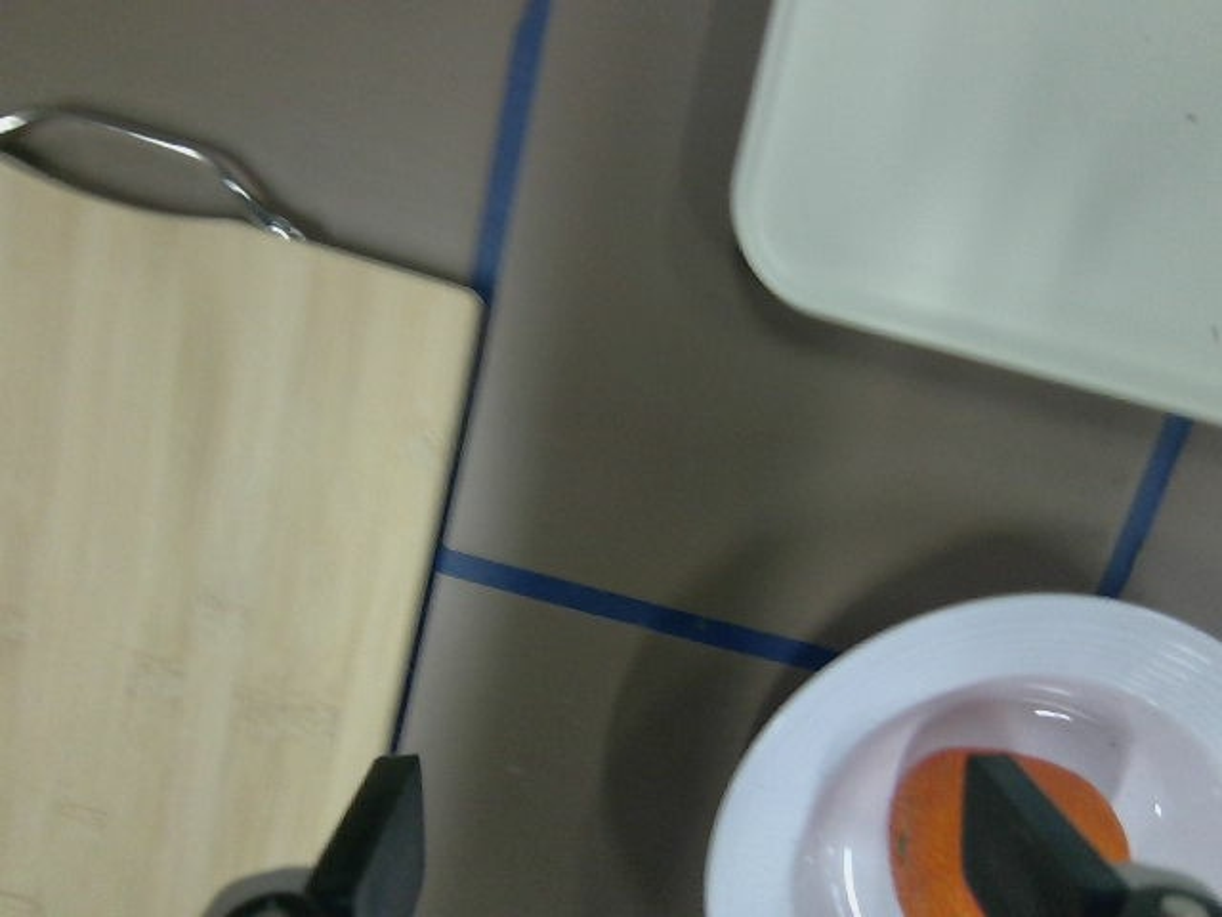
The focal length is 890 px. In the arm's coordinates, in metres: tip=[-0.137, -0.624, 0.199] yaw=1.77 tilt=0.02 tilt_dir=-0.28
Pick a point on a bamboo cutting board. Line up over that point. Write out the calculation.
Bamboo cutting board: at (231, 400)
Where the gripper would land: (654, 542)
Gap right in the image ≈ -0.160 m
Gap up in the image ≈ 0.062 m
Image right, in the arm's axes = (cos(yaw), sin(yaw)) = (cos(1.77), sin(1.77)) = (-0.198, 0.980)
Image up, in the arm's axes = (-sin(yaw), cos(yaw)) = (-0.980, -0.198)
Move = gap right × image right + gap up × image up = -0.160 × (-0.198, 0.980) + 0.062 × (-0.980, -0.198) = (-0.029, -0.169) m
Target = tip + move = (-0.137, -0.624) + (-0.029, -0.169) = (-0.166, -0.793) m
Length of the move = √((-0.029)² + (-0.169)²) = 0.171 m
Lined up before the move (within 0.02 m)? 0.171 ≥ 0.02, so no
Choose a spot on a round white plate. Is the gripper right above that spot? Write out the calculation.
Round white plate: at (1096, 686)
Where the gripper would land: (654, 542)
Gap right in the image ≈ 0.164 m
Gap up in the image ≈ -0.051 m
Image right, in the arm's axes = (cos(yaw), sin(yaw)) = (cos(1.77), sin(1.77)) = (-0.198, 0.980)
Image up, in the arm's axes = (-sin(yaw), cos(yaw)) = (-0.980, -0.198)
Move = gap right × image right + gap up × image up = 0.164 × (-0.198, 0.980) + (-0.051) × (-0.980, -0.198) = (0.018, 0.171) m
Target = tip + move = (-0.137, -0.624) + (0.018, 0.171) = (-0.119, -0.453) m
Length of the move = √(0.018² + 0.171²) = 0.172 m
Lined up (within 0.02 m)? 0.172 ≥ 0.02, so no
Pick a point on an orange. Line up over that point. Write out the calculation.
Orange: at (927, 803)
Where the gripper would land: (654, 542)
Gap right in the image ≈ 0.098 m
Gap up in the image ≈ -0.090 m
Image right, in the arm's axes = (cos(yaw), sin(yaw)) = (cos(1.77), sin(1.77)) = (-0.198, 0.980)
Image up, in the arm's axes = (-sin(yaw), cos(yaw)) = (-0.980, -0.198)
Move = gap right × image right + gap up × image up = 0.098 × (-0.198, 0.980) + (-0.090) × (-0.980, -0.198) = (0.069, 0.114) m
Target = tip + move = (-0.137, -0.624) + (0.069, 0.114) = (-0.068, -0.510) m
Length of the move = √(0.069² + 0.114²) = 0.133 m
Lined up before the move (within 0.02 m)? 0.133 ≥ 0.02, so no
